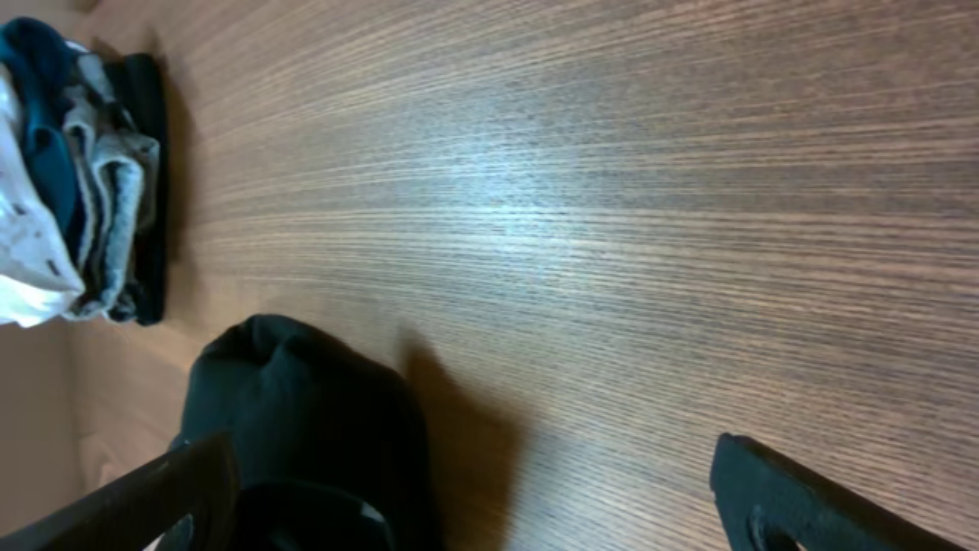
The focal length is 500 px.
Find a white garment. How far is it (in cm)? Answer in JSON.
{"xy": [42, 285], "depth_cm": 38.4}
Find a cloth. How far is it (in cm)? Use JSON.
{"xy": [113, 153], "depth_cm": 39.5}
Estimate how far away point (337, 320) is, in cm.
30.2
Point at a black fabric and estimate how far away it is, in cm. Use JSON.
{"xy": [133, 74], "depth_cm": 42.8}
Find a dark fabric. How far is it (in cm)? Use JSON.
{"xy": [317, 412], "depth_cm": 22.3}
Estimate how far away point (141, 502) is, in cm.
6.8
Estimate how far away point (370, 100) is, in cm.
26.5
